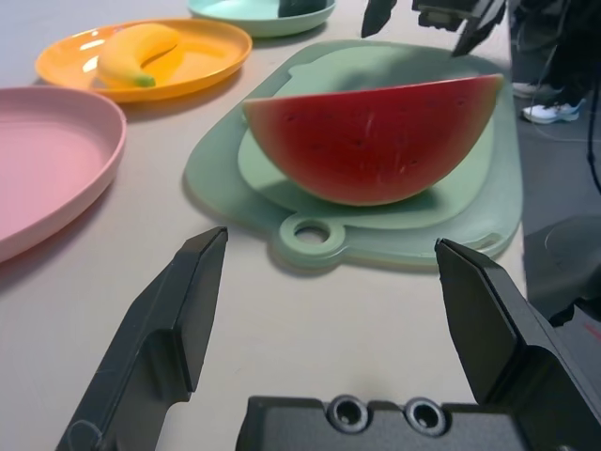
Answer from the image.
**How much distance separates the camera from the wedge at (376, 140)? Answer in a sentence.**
The distance between the camera and the wedge at (376, 140) comes out to 18.8 cm.

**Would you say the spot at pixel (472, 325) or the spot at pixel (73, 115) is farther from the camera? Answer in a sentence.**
Checking the spot at pixel (472, 325) against the spot at pixel (73, 115), the farther from the camera turns out to be the spot at pixel (73, 115).

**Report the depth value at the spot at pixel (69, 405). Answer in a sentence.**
Seen from the camera, the spot at pixel (69, 405) lies at a depth of 14.1 cm.

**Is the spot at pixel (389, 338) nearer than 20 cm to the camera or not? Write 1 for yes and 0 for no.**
1

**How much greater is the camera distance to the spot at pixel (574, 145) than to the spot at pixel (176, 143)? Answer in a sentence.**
The range offset of the spot at pixel (574, 145) beyond the spot at pixel (176, 143) is 146.5 cm.

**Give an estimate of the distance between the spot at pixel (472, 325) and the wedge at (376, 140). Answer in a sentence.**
The estimated distance from the wedge at (376, 140) to the spot at pixel (472, 325) is 11.4 cm.

